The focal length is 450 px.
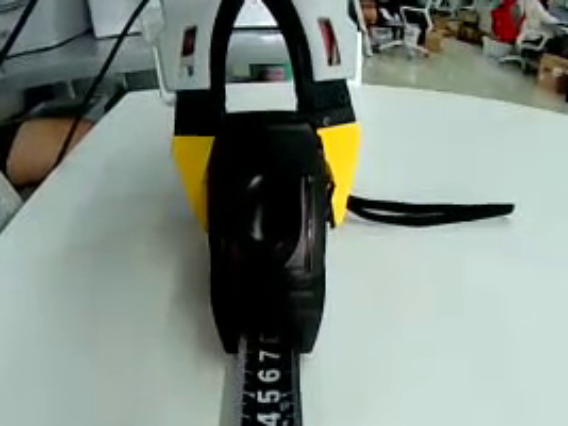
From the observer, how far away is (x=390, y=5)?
12.325 feet

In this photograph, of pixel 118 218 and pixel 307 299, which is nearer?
pixel 307 299

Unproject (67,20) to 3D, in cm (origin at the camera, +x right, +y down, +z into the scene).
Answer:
(-65.9, -63.7, 121.1)

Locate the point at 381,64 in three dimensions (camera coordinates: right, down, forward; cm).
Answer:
(82.2, -129.0, 366.6)

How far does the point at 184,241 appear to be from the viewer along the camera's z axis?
0.842 ft

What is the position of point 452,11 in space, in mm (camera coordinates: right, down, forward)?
(1982, -2514, 4817)

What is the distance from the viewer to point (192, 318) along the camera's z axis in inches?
8.03

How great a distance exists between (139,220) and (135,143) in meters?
0.138

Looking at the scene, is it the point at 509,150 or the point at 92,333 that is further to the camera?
the point at 509,150

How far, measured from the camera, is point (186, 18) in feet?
0.675

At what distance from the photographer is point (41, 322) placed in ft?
0.654

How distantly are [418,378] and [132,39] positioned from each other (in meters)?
1.193

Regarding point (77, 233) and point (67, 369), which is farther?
point (77, 233)

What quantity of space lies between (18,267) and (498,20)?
5.140 m

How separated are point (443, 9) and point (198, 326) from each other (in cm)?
563.7

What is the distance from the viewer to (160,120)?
0.439m

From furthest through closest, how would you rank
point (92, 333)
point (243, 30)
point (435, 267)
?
point (243, 30), point (435, 267), point (92, 333)

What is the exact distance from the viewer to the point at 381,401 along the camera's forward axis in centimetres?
16.5

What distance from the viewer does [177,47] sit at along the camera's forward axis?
0.207m

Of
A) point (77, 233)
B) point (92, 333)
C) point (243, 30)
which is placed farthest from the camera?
point (243, 30)

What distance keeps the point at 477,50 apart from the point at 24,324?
17.926 ft

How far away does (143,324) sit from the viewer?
7.85 inches

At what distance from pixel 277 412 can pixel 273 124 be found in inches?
4.17
